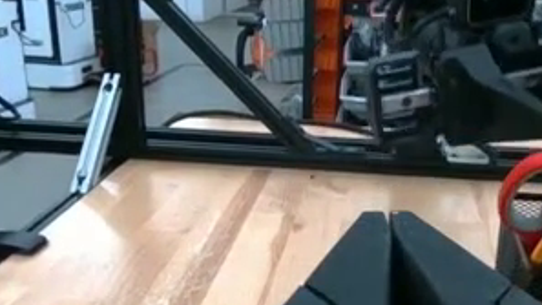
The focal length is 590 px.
- Check which of pixel (168, 176) and pixel (50, 249) is farther from the camera.
- pixel (168, 176)
- Say which is more distant from the camera: pixel (329, 17) or pixel (170, 92).
- pixel (170, 92)
- What distance separates pixel (500, 77) from pixel (50, 4)?
- 384.9 cm
- Let me know the depth of pixel (500, 77).
- 30.9 cm
- depth of pixel (179, 185)
- 67.6 cm
- Camera-to-pixel (50, 4) range?
- 375.3 cm
- How far apart are pixel (168, 176) and pixel (179, 185) in real space, point to point?
- 3.0 cm
